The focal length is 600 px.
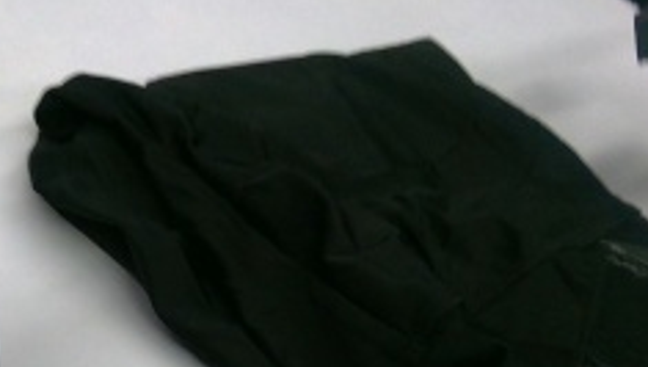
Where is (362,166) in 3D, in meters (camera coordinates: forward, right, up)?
(0.243, 0.014, 0.006)

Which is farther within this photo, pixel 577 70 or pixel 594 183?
pixel 577 70

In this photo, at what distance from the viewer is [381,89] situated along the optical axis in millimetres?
284

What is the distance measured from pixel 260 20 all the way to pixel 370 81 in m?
0.083

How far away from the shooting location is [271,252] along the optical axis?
0.604 feet

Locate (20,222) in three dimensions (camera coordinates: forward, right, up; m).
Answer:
(0.180, -0.098, -0.012)

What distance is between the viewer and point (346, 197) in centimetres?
22.1

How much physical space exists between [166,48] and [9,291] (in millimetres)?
154

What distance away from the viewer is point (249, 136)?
20.9cm

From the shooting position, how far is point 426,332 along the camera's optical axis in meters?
0.166

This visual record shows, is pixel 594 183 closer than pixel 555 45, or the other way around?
pixel 594 183

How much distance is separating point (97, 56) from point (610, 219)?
0.233m

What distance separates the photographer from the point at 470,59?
375 mm

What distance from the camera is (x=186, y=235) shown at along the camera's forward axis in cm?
18.1

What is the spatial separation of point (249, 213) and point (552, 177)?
0.515 ft

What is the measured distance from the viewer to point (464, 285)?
21.6 centimetres

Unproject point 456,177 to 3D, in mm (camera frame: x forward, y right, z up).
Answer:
(262, 54, 2)

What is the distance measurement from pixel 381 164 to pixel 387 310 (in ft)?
0.300

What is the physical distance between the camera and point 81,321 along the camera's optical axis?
16.3 cm

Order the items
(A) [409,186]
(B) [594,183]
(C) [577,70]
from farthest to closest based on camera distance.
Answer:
(C) [577,70], (B) [594,183], (A) [409,186]

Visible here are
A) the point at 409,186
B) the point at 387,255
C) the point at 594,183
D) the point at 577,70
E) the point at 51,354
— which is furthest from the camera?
the point at 577,70

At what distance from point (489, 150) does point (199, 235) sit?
15.4 cm

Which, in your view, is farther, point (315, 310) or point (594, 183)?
point (594, 183)
